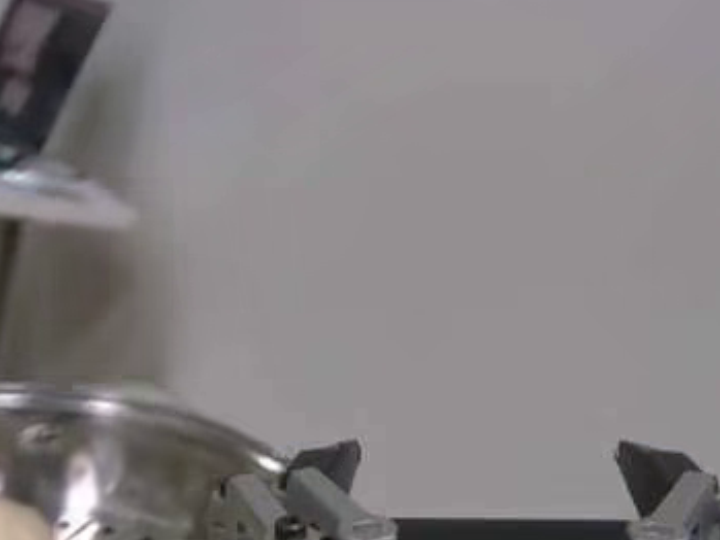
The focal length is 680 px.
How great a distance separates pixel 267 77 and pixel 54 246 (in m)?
0.678

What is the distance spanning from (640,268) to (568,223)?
0.071 meters

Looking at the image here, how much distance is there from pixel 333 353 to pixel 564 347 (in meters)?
0.280

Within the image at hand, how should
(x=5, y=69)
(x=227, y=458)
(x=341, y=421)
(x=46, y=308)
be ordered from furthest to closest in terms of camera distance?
(x=46, y=308) > (x=5, y=69) > (x=341, y=421) > (x=227, y=458)

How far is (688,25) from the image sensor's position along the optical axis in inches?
17.06

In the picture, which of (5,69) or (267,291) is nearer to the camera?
(267,291)

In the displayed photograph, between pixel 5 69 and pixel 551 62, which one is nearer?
pixel 551 62

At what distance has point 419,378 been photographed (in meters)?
0.597

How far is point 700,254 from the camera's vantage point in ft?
1.338

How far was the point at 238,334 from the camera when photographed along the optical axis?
843 mm

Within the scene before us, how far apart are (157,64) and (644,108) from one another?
82.7 centimetres

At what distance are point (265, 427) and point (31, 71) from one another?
2.272 ft

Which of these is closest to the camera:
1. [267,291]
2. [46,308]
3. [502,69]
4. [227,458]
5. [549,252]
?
[227,458]

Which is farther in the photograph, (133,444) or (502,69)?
(502,69)

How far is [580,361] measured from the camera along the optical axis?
46.8 centimetres

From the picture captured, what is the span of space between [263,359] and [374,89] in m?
0.329

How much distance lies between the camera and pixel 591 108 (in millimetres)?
488

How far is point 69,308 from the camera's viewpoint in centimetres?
124.6

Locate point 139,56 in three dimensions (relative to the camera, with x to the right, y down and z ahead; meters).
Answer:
(-0.340, -0.335, 1.136)

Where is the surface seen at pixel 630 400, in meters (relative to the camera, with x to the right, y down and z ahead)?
(0.184, 0.089, 0.435)

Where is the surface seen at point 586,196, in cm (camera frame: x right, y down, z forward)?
(16.7, -5.4, 48.1)

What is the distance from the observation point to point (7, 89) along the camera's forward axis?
1144 mm

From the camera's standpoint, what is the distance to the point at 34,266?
1.391m
